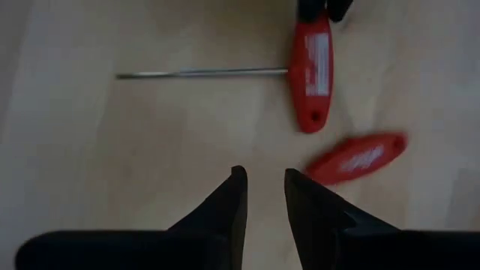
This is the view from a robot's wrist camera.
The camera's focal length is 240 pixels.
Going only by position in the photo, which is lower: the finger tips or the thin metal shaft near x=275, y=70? The finger tips.
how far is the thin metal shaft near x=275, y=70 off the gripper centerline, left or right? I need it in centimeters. 1.1 cm right.
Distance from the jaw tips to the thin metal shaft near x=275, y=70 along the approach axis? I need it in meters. 0.062 m forward.
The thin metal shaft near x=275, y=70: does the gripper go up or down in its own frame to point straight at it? Up.
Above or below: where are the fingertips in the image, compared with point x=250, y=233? Above.
